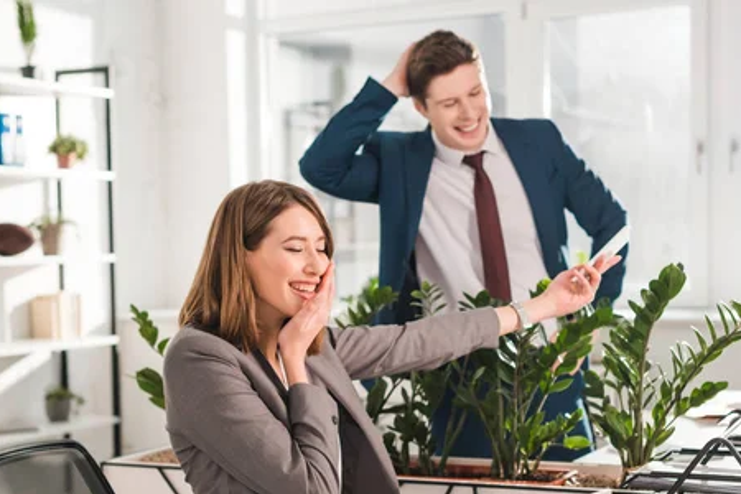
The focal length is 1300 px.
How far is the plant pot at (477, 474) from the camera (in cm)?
248.9
